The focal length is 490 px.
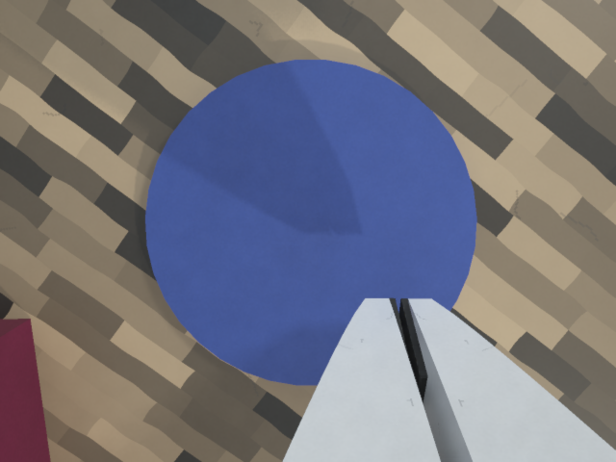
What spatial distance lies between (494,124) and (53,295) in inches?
5.75

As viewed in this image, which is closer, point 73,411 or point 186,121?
point 186,121

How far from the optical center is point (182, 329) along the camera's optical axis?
0.512 feet

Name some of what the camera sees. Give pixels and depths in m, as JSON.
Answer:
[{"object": "coaster", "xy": [305, 213], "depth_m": 0.145}]

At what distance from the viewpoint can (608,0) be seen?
136mm

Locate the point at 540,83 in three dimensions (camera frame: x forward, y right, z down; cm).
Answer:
(14.1, 6.7, -4.3)

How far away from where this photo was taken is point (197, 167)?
14.3cm

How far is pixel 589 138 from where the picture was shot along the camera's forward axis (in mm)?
143

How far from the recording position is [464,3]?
0.450ft

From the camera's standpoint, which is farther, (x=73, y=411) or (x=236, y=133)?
(x=73, y=411)

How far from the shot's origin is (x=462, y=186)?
0.467 feet

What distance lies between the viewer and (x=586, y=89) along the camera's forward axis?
0.462ft

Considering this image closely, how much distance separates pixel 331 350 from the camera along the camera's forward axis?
152mm

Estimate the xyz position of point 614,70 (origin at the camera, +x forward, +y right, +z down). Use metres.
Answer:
(0.140, 0.088, -0.046)

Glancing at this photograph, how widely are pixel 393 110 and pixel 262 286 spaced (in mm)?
65

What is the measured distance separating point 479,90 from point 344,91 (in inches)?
1.57

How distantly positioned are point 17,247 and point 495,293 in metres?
0.15
